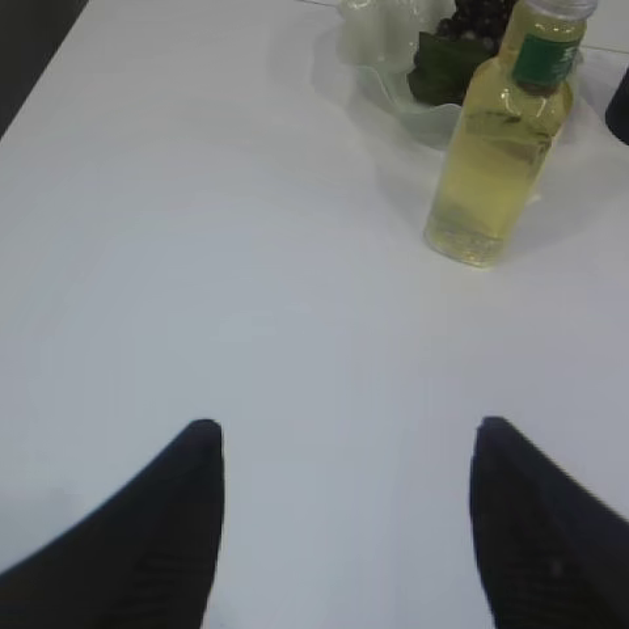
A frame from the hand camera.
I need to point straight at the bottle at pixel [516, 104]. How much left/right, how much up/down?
10.0 cm to the right and 4.1 cm up, then it's aligned.
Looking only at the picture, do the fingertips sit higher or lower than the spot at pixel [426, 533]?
The fingertips are higher in the picture.
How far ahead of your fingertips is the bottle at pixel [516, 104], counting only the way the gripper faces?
Something like 28.8 cm.
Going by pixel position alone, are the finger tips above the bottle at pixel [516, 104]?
No.
